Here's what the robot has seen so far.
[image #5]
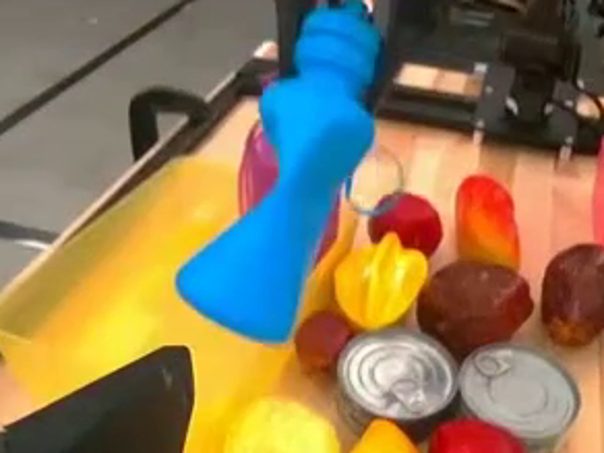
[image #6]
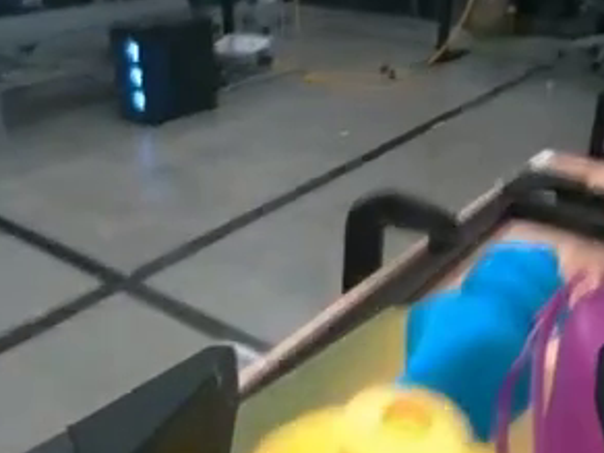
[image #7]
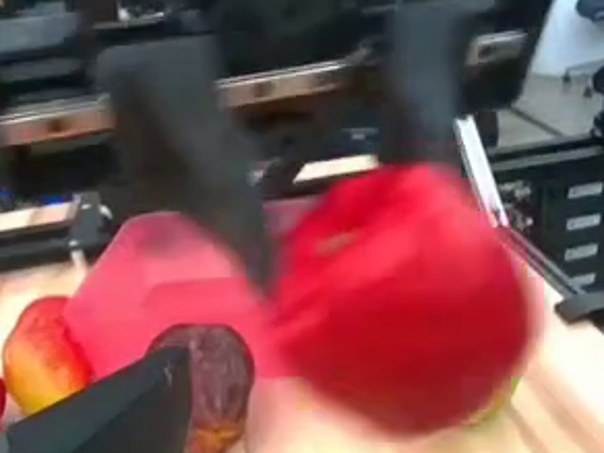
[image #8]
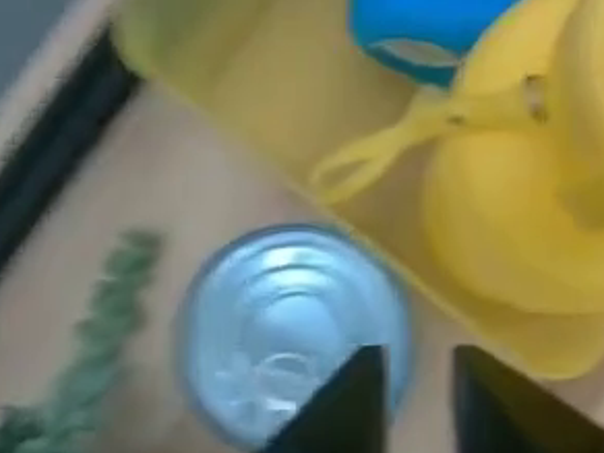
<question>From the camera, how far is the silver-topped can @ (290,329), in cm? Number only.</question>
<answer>23.9</answer>
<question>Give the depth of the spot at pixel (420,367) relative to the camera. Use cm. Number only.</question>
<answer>26.0</answer>
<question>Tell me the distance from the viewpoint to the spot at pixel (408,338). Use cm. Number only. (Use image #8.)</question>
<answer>23.4</answer>
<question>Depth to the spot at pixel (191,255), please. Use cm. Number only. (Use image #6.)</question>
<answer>227.8</answer>
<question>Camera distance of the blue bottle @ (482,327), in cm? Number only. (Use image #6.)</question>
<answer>26.5</answer>
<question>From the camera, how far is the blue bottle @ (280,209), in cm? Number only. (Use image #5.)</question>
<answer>33.3</answer>
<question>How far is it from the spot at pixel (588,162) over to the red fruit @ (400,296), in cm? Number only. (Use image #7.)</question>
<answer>72.6</answer>
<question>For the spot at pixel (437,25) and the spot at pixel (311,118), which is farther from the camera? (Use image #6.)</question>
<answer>spot at pixel (437,25)</answer>
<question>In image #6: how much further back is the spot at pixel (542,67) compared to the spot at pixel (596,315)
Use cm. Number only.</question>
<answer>424.4</answer>
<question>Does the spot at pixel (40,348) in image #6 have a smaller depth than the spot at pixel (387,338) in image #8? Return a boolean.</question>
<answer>false</answer>
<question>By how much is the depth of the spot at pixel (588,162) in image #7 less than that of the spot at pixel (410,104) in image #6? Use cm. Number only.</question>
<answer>297.2</answer>
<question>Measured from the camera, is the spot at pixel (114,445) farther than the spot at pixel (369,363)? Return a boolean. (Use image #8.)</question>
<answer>true</answer>
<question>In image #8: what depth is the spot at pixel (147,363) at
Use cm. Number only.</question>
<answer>27.3</answer>
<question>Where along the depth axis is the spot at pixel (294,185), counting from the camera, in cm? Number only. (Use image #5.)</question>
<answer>33.1</answer>
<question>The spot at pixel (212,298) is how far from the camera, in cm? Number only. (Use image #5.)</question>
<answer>32.9</answer>
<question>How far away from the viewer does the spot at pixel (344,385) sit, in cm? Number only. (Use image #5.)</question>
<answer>45.9</answer>
